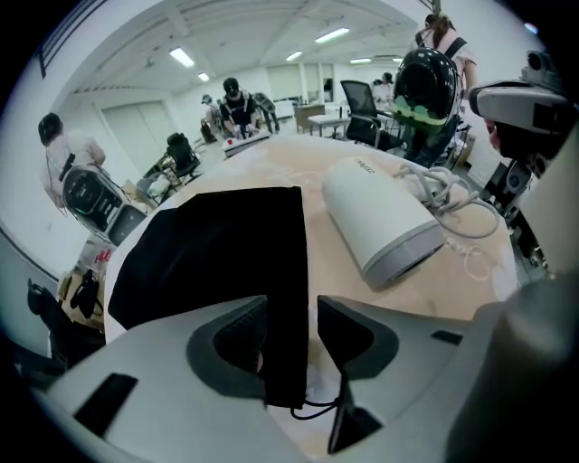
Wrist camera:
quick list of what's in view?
black cloth bag, white cylindrical device, cable, table, gripper jaws, chairs, people, ceiling lights
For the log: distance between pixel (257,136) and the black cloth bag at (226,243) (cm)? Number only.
179.2
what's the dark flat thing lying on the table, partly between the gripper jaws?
a black cloth bag
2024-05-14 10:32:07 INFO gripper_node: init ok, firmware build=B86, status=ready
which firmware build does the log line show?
The log line shows firmware build B86.
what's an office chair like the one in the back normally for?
It's for sitting on, usually while working at a desk.
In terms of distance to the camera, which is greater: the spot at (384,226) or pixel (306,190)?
pixel (306,190)
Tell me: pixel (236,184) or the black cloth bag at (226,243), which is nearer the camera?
black cloth bag at (226,243)
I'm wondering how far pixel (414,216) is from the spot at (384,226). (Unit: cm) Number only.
2.2
